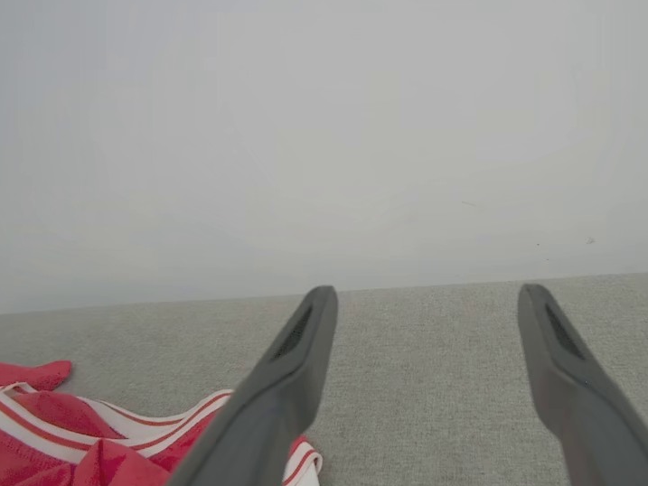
Taking depth into account, the surface at (361, 92) and the surface at (272, 291) are 0.295 m apart.
The distance from the camera to the surface at (309, 474) is 0.264 m.
Of the pair the surface at (216, 118) and the surface at (400, 70), the one farther out is the surface at (216, 118).
The surface at (152, 202) has a depth from the camera of 0.615 m.
Between the surface at (272, 291) and the surface at (361, 92), the more distant from the lens is the surface at (272, 291).
